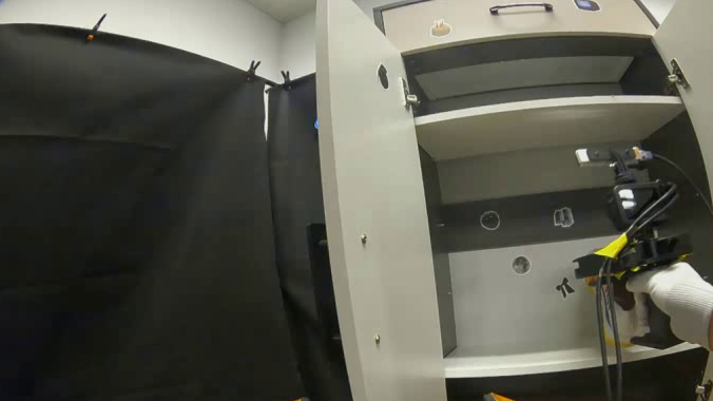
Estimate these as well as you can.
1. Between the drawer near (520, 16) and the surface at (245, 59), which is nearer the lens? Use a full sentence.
In this photo, of the surface at (245, 59) and the drawer near (520, 16), the one closer to the camera is the drawer near (520, 16).
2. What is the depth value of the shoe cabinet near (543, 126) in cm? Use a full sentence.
The depth of the shoe cabinet near (543, 126) is 51.2 cm.
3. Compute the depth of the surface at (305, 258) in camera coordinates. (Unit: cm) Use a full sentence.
The surface at (305, 258) appears at a camera distance of 107.9 cm.
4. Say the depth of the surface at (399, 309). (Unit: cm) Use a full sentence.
The camera depth at the surface at (399, 309) is 32.7 cm.
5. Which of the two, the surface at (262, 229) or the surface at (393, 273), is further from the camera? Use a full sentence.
From the camera's viewpoint, the farther of the surface at (262, 229) and the surface at (393, 273) is the surface at (262, 229).
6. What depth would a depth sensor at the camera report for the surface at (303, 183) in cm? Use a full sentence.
The z-distance from the camera to the surface at (303, 183) is 112.8 cm.
